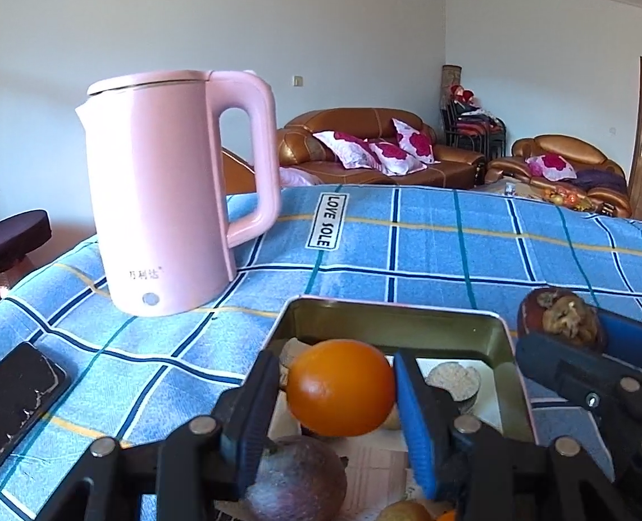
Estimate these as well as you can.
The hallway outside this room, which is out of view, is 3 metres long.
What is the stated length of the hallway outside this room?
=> The hallway is stated to be 3 metres long.
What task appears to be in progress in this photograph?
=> A gripper appears to be picking up or placing a round item at a metal tray.
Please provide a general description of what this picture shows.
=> The picture shows a gripper around an orange, round fruit above a metal tray on a blue checked cloth, with a pink kettle nearby and brown sofas with patterned cushions in the background.
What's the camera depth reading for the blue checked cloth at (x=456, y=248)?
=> 35.9 centimetres.
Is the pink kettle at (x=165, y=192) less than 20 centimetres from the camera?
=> Nope.
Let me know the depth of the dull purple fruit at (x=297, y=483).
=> Maybe 11.6 centimetres.
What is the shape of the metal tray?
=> Rectangular with rounded corners
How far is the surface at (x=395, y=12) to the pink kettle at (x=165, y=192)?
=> Straight line: 388.5 centimetres.
